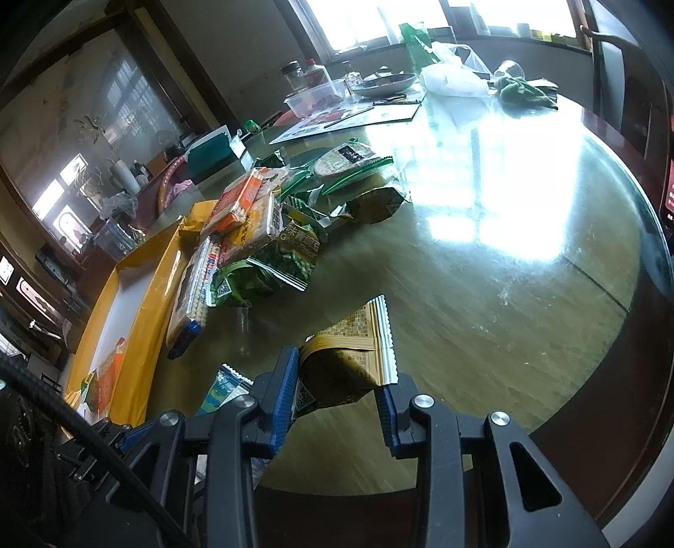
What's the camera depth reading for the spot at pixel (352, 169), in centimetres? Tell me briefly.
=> 25.2 centimetres, roughly.
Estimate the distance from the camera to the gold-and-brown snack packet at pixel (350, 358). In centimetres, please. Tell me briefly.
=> Depth: 10.0 centimetres.
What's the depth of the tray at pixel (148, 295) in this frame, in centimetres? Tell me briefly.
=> The tray at pixel (148, 295) sits about 22.1 centimetres away.
